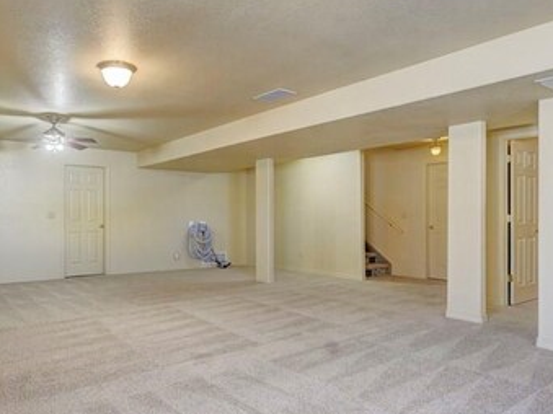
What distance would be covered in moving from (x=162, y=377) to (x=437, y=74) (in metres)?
3.34

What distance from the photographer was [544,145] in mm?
4279

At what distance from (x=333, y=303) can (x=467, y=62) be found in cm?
322

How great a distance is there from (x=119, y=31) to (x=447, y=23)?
90.6 inches

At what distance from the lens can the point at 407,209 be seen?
29.0ft

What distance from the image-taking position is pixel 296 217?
30.6ft

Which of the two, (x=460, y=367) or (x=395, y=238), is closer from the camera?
(x=460, y=367)

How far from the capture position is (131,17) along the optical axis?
2742 mm

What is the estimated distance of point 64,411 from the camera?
2278 millimetres

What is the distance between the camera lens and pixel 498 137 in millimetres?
6109

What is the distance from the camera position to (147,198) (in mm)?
8491

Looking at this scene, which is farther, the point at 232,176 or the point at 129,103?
the point at 232,176

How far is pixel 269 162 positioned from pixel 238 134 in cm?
179

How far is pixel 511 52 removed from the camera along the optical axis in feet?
11.5

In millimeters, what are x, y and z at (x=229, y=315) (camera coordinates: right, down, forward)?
(-589, 1274, 4822)

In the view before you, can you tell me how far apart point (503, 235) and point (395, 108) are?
9.33 ft

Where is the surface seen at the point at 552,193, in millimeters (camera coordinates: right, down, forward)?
(2371, -105, 4224)

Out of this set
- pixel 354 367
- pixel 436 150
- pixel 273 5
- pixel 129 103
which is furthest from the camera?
pixel 436 150

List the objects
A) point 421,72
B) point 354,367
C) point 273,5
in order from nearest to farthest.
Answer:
point 273,5
point 354,367
point 421,72

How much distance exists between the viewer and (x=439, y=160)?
843 cm

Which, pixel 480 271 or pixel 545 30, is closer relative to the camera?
pixel 545 30

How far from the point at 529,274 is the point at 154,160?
6155 mm

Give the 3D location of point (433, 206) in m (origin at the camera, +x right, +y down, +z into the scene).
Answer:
(2.81, 0.01, 8.52)
